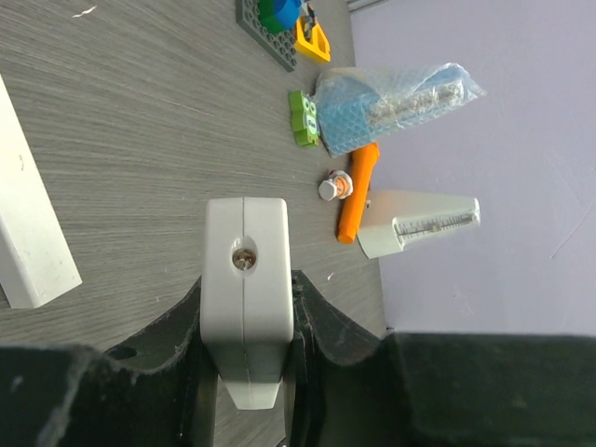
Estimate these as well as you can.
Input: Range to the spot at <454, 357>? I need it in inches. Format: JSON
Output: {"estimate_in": 1.4}
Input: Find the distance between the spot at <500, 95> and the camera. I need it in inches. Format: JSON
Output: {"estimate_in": 31.7}
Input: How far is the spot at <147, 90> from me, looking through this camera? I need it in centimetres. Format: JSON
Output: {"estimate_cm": 30.2}
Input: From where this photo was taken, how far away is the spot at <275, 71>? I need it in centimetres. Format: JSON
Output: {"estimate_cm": 51.1}
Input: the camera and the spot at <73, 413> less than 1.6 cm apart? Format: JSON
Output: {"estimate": false}
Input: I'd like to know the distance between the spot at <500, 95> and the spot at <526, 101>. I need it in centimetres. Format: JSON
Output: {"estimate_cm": 4.6}
